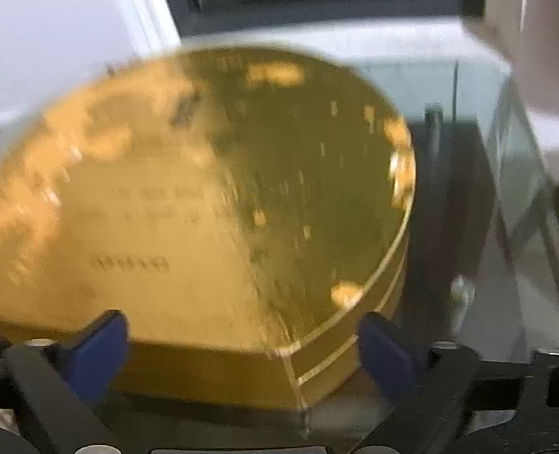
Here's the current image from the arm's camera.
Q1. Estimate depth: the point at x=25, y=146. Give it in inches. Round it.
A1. 15 in.

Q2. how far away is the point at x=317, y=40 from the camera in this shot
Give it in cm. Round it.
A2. Its depth is about 66 cm.

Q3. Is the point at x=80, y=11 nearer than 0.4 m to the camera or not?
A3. no

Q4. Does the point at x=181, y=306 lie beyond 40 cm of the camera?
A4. no

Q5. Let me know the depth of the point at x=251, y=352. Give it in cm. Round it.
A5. Its depth is about 25 cm.

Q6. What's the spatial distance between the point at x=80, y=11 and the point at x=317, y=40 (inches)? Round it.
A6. About 13 in, straight-line.

